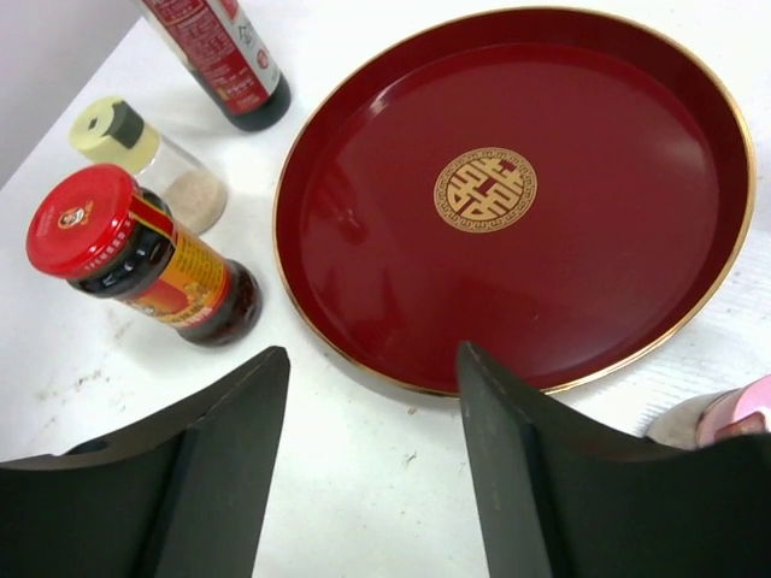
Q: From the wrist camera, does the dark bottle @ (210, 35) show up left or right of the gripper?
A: Left
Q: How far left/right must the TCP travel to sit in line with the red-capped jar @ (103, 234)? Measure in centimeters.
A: Left: 13.2 cm
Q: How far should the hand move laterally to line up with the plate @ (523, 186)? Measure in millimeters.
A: Right: 99 mm
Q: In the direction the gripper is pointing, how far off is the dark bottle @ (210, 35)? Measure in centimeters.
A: 28.2 cm
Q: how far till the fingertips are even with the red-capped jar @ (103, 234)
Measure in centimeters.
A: 8.7 cm
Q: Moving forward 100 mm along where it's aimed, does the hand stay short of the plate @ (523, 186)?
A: Yes
